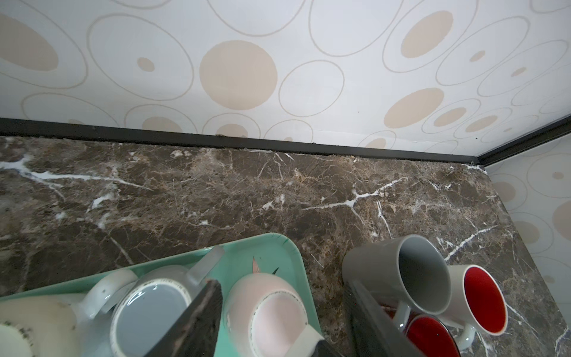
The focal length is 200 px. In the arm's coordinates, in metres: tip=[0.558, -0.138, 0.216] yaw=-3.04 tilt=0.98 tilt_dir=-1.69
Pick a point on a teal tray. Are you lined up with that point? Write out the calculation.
Teal tray: at (272, 248)
Spot straight below the gripper: (233, 291)
Offset right in the image ≈ 0.050 m
Offset up in the image ≈ 0.051 m
Image right, in the arm's axes = (cos(yaw), sin(yaw)) = (cos(-3.04), sin(-3.04)) = (-0.995, -0.101)
Image up, in the arm's axes = (-sin(yaw), cos(yaw)) = (0.101, -0.995)
Move = offset right × image right + offset up × image up = 0.050 × (-0.995, -0.101) + 0.051 × (0.101, -0.995) = (-0.045, -0.056) m
Goal = tip + move = (0.558, -0.138) + (-0.045, -0.056) = (0.513, -0.194) m
Length of the move = √((-0.045)² + (-0.056)²) = 0.072 m
Lined up (within 0.02 m)? 0.072 ≥ 0.02, so no
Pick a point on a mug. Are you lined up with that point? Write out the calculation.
Mug: at (474, 284)
Spot straight below the gripper: (233, 291)
Offset right in the image ≈ 0.382 m
Offset up in the image ≈ 0.005 m
Image right, in the arm's axes = (cos(yaw), sin(yaw)) = (cos(-3.04), sin(-3.04)) = (-0.995, -0.101)
Image up, in the arm's axes = (-sin(yaw), cos(yaw)) = (0.101, -0.995)
Move = offset right × image right + offset up × image up = 0.382 × (-0.995, -0.101) + 0.005 × (0.101, -0.995) = (-0.380, -0.044) m
Goal = tip + move = (0.558, -0.138) + (-0.380, -0.044) = (0.178, -0.182) m
Length of the move = √((-0.380)² + (-0.044)²) = 0.383 m
Lined up (within 0.02 m)? 0.383 ≥ 0.02, so no
